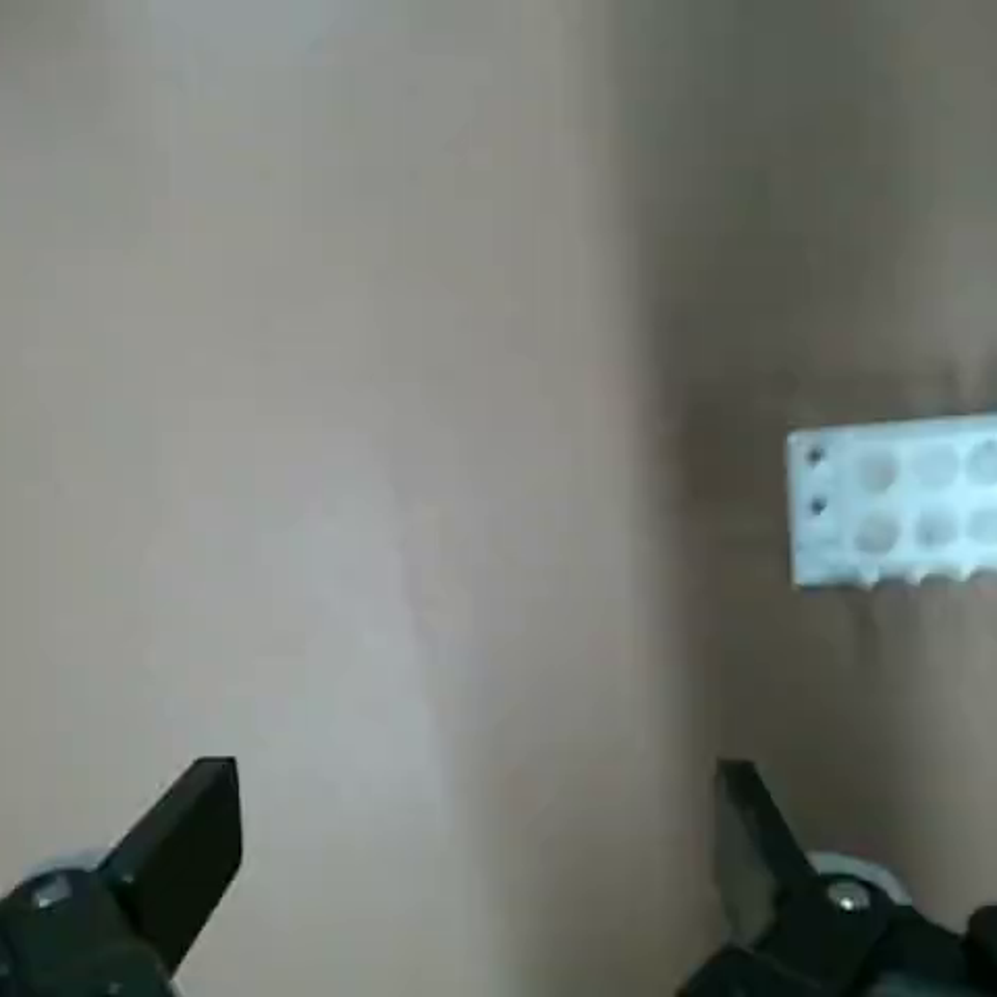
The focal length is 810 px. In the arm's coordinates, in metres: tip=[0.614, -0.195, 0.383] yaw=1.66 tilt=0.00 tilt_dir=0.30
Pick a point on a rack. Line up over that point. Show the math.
Rack: at (989, 493)
Spot straight below the gripper: (522, 511)
Gap right in the picture ≈ 0.255 m
Gap up in the picture ≈ 0.021 m
Picture right, in the arm's axes = (cos(yaw), sin(yaw)) = (cos(1.66), sin(1.66)) = (-0.089, 0.996)
Picture up, in the arm's axes = (-sin(yaw), cos(yaw)) = (-0.996, -0.089)
Move = gap right × picture right + gap up × picture up = 0.255 × (-0.089, 0.996) + 0.021 × (-0.996, -0.089) = (-0.044, 0.252) m
Target = tip + move = (0.614, -0.195) + (-0.044, 0.252) = (0.570, 0.057) m
Distance to move = √((-0.044)² + 0.252²) = 0.256 m
Lined up before the move (within 0.02 m)? 0.256 ≥ 0.02, so no
